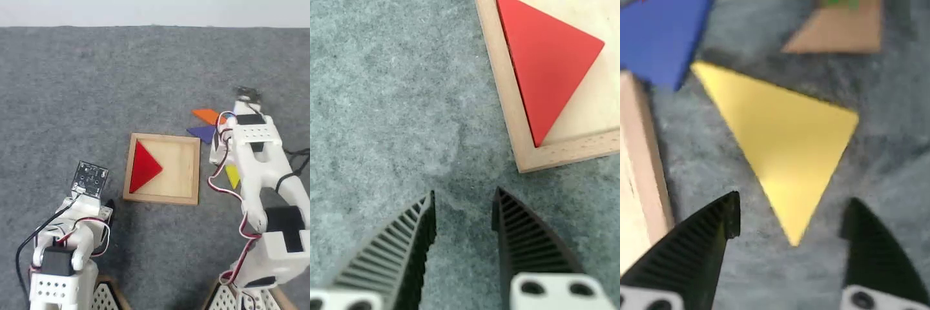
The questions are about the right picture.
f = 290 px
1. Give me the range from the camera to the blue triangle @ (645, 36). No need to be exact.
approx. 4 inches
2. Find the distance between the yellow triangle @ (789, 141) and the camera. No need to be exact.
approx. 5 inches
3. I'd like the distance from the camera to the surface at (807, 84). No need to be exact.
approx. 5 inches
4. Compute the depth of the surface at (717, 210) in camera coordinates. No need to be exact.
approx. 4 inches
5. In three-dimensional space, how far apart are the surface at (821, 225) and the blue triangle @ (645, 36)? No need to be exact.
approx. 5 inches
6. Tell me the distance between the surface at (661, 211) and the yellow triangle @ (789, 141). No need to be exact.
approx. 3 inches
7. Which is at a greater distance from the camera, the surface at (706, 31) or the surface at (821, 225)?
the surface at (821, 225)
